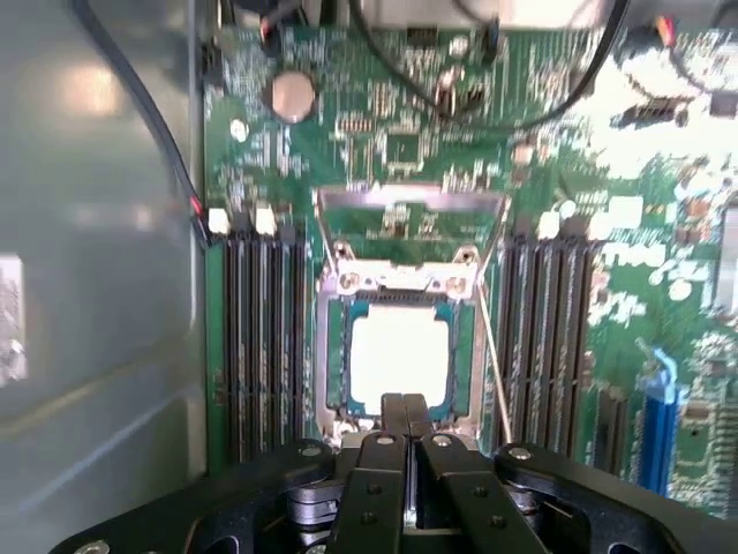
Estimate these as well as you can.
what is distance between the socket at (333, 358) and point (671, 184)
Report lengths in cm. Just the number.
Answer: 16.6
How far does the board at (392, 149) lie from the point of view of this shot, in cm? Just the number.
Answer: 20.0
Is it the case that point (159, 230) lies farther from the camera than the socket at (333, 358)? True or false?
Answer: False
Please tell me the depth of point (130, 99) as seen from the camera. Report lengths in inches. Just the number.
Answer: 6.1
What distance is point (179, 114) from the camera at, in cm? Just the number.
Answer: 18.8
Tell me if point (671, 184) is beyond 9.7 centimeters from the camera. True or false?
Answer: True
